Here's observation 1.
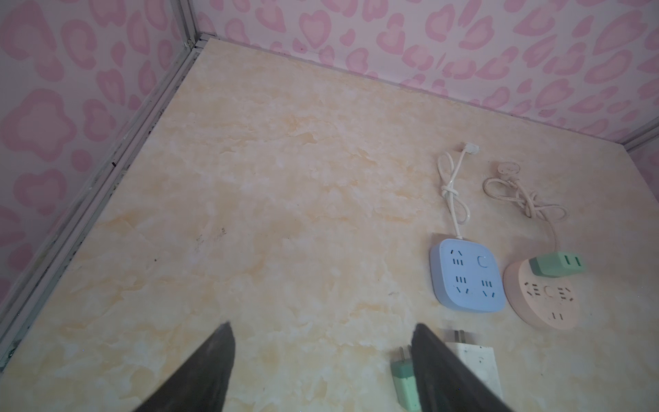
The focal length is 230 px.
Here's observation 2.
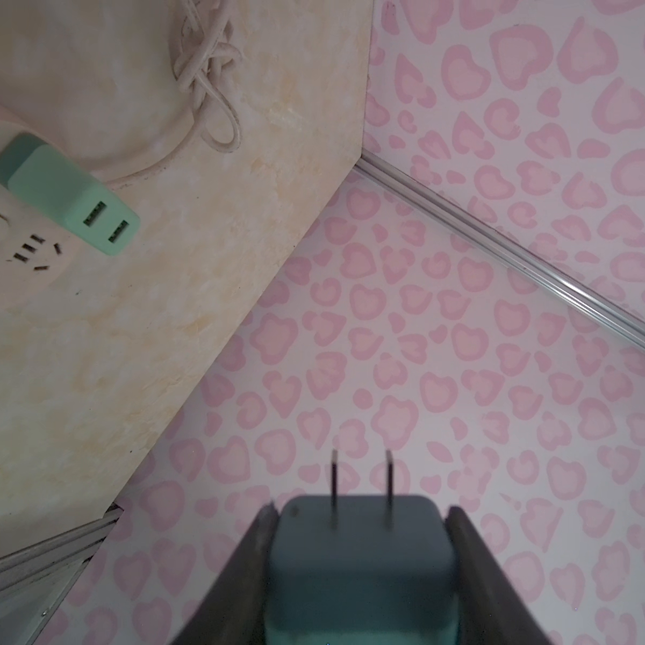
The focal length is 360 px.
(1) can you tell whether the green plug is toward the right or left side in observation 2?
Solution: Left
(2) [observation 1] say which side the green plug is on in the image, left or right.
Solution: Right
